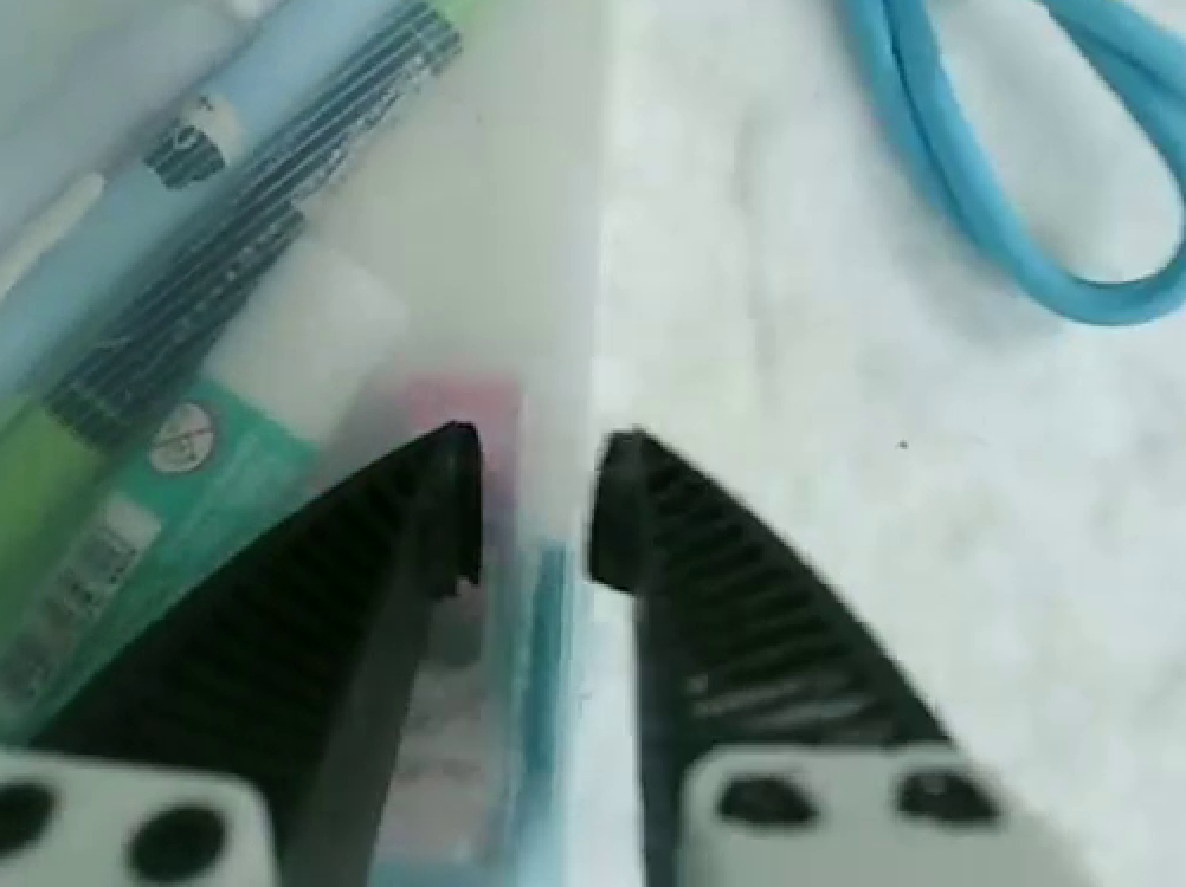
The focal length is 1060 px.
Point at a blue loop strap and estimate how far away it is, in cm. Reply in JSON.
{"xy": [1158, 76], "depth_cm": 14.9}
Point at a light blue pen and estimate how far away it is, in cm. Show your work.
Pixel: (320, 24)
Edges: (173, 119), (230, 179)
Span in the image = √((230 - 173)² + (179 - 119)²) = 83 px
Physical span ≈ 1.2 cm
Depth = focal length · physical span / span in the image = 1060 · 1.2 / 83 = 15.3 cm
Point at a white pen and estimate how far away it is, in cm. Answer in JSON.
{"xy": [152, 60], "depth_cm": 16.3}
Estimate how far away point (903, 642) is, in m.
0.154
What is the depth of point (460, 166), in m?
0.163
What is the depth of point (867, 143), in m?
0.168
